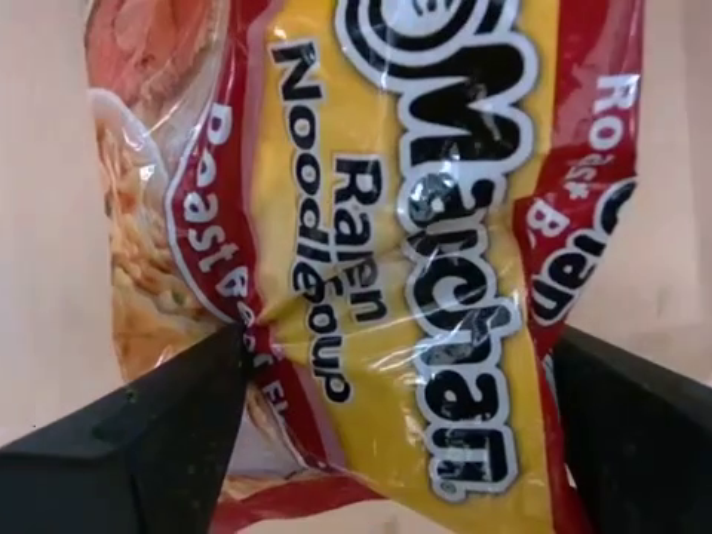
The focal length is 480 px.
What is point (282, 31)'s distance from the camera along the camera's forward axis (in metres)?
0.074

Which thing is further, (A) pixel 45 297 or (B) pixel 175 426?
(A) pixel 45 297

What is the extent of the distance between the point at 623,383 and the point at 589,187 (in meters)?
0.032

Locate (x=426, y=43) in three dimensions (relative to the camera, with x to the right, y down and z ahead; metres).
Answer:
(0.010, -0.031, 0.068)

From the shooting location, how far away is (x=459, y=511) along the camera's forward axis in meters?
0.082

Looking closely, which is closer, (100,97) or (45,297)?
(100,97)

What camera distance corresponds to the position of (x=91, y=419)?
64mm

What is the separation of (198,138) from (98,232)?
0.188 feet

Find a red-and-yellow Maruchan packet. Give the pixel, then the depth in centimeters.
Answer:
(389,223), 7.6 centimeters

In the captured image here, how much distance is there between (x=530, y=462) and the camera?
0.078m

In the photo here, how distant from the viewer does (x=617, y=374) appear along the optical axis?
0.259 ft

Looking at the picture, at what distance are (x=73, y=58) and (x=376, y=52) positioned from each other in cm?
9.3

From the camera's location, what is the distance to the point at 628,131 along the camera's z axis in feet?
0.223

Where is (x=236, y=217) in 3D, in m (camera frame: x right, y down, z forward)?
(-0.022, -0.009, 0.086)

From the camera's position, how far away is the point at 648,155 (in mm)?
133

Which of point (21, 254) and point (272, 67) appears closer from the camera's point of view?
point (272, 67)

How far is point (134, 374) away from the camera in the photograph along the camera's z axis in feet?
0.351

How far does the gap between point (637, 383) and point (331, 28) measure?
7.1 centimetres
